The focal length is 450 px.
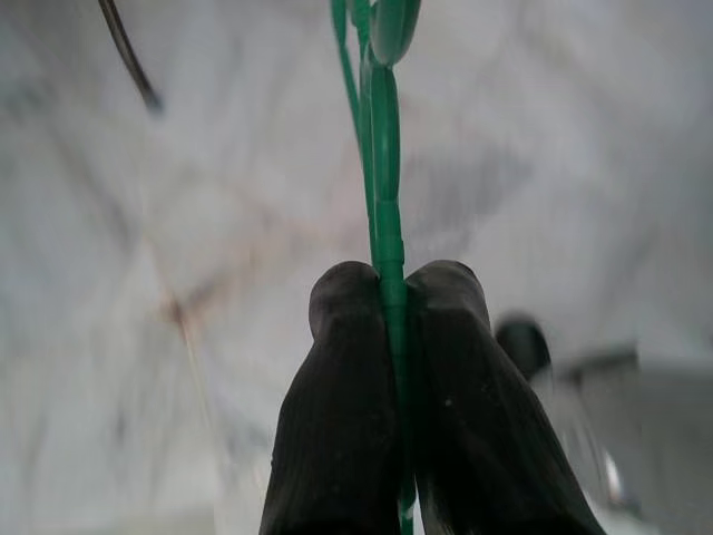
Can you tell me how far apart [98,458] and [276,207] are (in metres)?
0.488

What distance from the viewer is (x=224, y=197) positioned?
0.696m

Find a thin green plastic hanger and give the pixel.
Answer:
[381,167]

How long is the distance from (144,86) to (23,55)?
1.041 ft

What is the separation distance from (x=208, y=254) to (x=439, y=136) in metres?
0.389

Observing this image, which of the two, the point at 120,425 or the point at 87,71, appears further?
the point at 87,71

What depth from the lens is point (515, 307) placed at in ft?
1.940

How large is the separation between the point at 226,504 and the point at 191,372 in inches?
7.70

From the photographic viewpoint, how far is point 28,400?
770mm

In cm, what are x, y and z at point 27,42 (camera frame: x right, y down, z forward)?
(-65.3, -44.7, 87.8)

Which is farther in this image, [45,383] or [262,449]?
[45,383]

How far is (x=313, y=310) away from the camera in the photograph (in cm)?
8.7

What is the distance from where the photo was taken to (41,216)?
841 mm

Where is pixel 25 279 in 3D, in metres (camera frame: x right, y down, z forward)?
(-0.626, 0.020, 0.833)

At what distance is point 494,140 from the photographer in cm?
61.0

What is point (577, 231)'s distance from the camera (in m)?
0.594

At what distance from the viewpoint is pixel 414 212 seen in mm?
628
